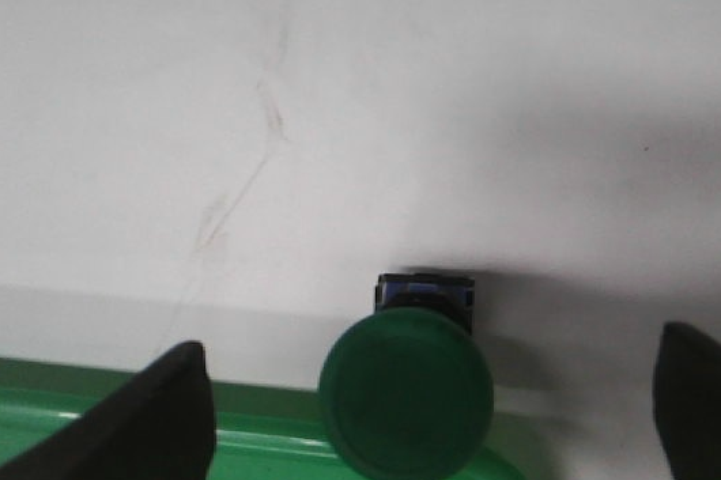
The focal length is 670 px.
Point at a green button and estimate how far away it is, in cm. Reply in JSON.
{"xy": [406, 380], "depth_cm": 14.6}
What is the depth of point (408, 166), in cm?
22.3
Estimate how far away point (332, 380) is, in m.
0.15
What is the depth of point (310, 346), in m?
0.22
